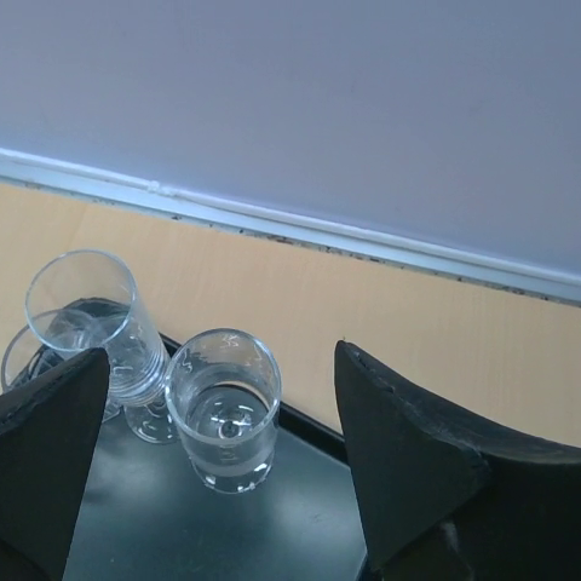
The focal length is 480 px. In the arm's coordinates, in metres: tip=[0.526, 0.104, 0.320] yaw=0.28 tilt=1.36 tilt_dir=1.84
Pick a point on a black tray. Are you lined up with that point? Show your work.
Black tray: at (150, 523)
Going straight down, the gripper lands at: (229, 476)
Offset right in the image ≈ -0.064 m
Offset up in the image ≈ -0.036 m
Image right, in the arm's axes = (cos(yaw), sin(yaw)) = (cos(0.28), sin(0.28)) = (0.961, 0.276)
Image up, in the arm's axes = (-sin(yaw), cos(yaw)) = (-0.276, 0.961)
Move = offset right × image right + offset up × image up = -0.064 × (0.961, 0.276) + (-0.036) × (-0.276, 0.961) = (-0.052, -0.052) m
Goal = tip + move = (0.526, 0.104) + (-0.052, -0.052) = (0.474, 0.052) m
Distance to move = √((-0.052)² + (-0.052)²) = 0.074 m
Lined up (within 0.02 m)? 0.074 ≥ 0.02, so no
